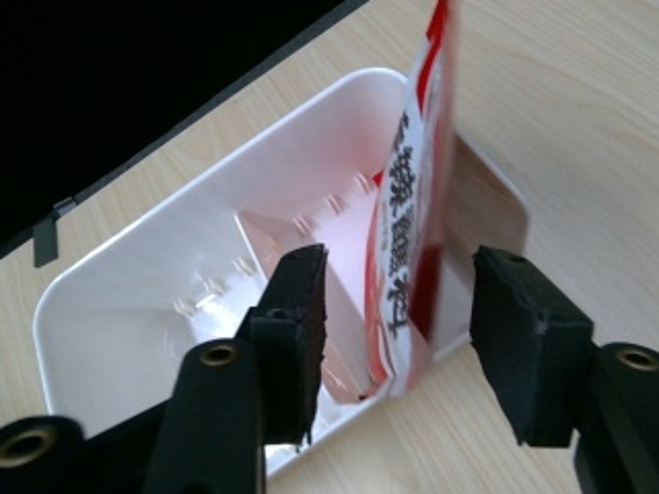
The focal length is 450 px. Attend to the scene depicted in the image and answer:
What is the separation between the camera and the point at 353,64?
0.37 m

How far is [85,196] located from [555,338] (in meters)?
1.39

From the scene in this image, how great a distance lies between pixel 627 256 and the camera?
24.9 centimetres

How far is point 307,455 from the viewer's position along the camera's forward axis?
0.27m

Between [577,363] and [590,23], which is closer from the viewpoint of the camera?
[577,363]

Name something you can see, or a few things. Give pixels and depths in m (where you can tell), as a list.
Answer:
- white bin (126, 299): 0.289 m
- red seasoning packet (412, 206)

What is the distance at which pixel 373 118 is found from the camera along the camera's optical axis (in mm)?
272

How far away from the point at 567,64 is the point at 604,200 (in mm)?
111

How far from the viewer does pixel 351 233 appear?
31.1 centimetres

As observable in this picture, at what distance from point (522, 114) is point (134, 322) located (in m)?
0.30

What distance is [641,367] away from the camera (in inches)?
2.50

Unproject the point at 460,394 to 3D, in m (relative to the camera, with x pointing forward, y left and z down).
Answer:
(0.250, -0.075, 0.084)

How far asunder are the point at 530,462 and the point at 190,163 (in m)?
0.33

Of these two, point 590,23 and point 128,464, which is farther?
point 590,23

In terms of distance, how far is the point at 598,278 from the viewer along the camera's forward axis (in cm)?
24.9

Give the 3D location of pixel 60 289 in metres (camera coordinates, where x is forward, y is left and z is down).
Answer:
(0.253, 0.148, 0.023)

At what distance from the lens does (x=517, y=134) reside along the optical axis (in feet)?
0.99

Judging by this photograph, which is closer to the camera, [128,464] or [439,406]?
[128,464]
